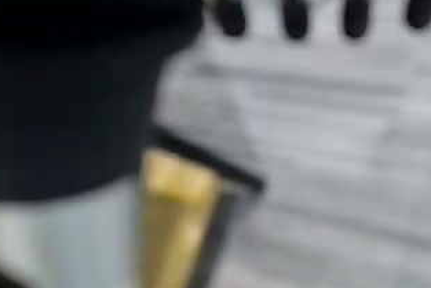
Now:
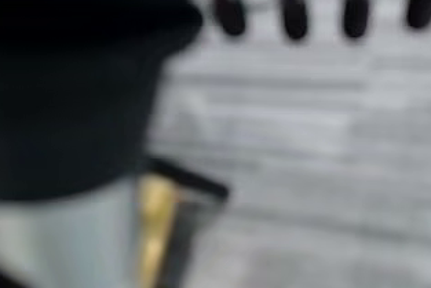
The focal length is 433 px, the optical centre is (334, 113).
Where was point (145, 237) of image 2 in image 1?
[185, 224]
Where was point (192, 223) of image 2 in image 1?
[228, 213]
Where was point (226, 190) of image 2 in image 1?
[261, 184]
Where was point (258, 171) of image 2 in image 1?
[293, 167]
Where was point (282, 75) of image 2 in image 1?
[323, 75]
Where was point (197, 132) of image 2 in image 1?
[237, 125]
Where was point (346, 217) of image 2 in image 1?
[376, 220]
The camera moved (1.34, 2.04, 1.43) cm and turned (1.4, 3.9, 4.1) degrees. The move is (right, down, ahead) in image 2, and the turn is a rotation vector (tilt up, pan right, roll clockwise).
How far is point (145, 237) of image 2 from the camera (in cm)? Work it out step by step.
Same point in image 1: (185, 224)
Lens distortion: small
With the camera's turn undone = (185, 224) rotated by (-1.4, -3.9, -4.1) degrees = (159, 250)
Shift in x = 159 - 145 = 14 px
Pixels from centre = 159 - 334 = -175 px
Depth = (focal length * move right - pixels from centre * move ahead) / shift = (433 * 1.34 - (-175) * 1.43) / 14 = (580.22 - (-250.25)) / 14 = 830.47 / 14 = 59.3 cm
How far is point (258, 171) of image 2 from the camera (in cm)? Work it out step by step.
Same point in image 1: (293, 167)
Lens distortion: small
With the camera's turn undone = (293, 167) rotated by (-1.4, -3.9, -4.1) degrees = (267, 182)
Shift in y = 182 - 171 = 11 px
Pixels from centre = 182 - 113 = 69 px
Depth = (focal length * move down - pixels from centre * move ahead) / shift = (433 * 2.04 - 69 * 1.43) / 11 = (883.32 - 98.67) / 11 = 784.65 / 11 = 71.3 cm
